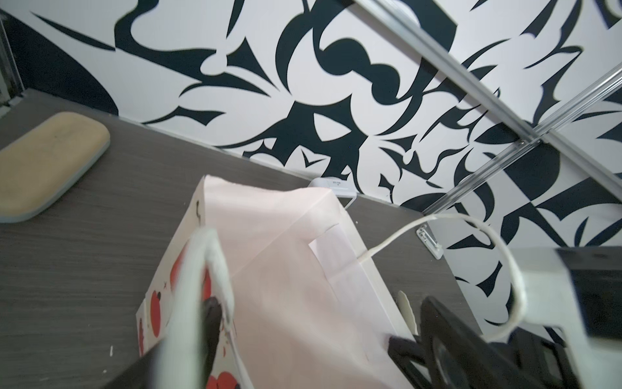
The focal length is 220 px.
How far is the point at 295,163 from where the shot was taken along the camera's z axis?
0.640m

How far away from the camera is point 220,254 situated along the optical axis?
112 millimetres

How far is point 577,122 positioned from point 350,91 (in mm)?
672

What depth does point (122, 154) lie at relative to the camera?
1.353ft

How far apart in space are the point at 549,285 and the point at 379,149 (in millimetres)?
581

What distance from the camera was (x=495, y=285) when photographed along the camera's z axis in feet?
2.256

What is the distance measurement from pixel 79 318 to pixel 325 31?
0.547 metres

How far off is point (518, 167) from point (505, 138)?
10.4 cm

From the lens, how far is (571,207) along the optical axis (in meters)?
0.571

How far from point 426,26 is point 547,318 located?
1.656ft

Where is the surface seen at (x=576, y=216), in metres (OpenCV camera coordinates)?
(0.712, 0.056, 0.561)

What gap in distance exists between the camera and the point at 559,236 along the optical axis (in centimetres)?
58.1

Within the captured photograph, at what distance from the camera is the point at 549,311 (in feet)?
0.338

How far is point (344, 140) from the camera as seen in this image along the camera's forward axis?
1.992 ft

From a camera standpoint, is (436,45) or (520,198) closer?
(436,45)

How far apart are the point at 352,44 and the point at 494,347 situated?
0.481 m

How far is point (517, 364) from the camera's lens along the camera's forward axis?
13.7cm

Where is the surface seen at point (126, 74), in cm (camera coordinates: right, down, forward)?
(-35.6, -21.8, 42.8)

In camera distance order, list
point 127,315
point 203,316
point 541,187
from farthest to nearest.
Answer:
1. point 541,187
2. point 127,315
3. point 203,316

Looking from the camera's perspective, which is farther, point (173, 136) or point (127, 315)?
point (173, 136)

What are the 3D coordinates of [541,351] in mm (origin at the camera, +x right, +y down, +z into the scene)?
(148, 95, 139)

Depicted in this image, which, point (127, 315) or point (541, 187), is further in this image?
point (541, 187)

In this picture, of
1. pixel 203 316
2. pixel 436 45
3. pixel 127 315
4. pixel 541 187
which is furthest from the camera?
pixel 541 187
